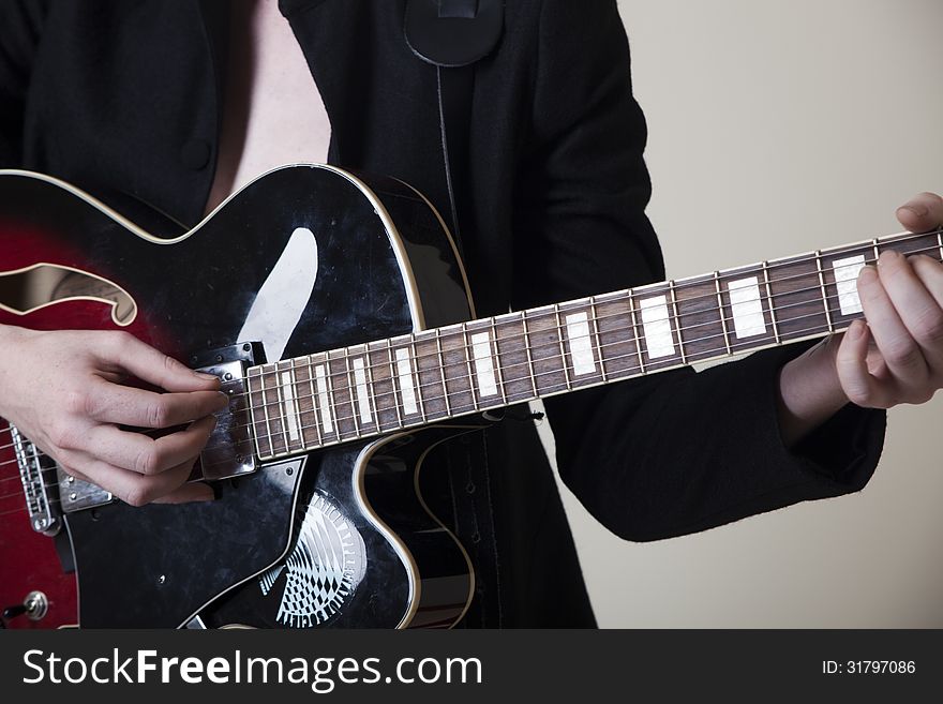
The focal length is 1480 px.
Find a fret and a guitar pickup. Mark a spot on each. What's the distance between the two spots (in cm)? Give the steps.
Fret: at (271, 409), depth ≈ 84.2 cm
Guitar pickup: at (233, 417), depth ≈ 85.3 cm
Gap in the image plane ≈ 2.4 cm
Depth gap = 85.3 − 84.2 = 1.1 cm
Straight-line distance = √(gap in the image plane² + depth gap²) = √(2.4² + 1.1²) = 2.6 cm
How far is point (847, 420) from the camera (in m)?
0.802
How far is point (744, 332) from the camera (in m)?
0.745
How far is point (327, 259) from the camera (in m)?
0.840
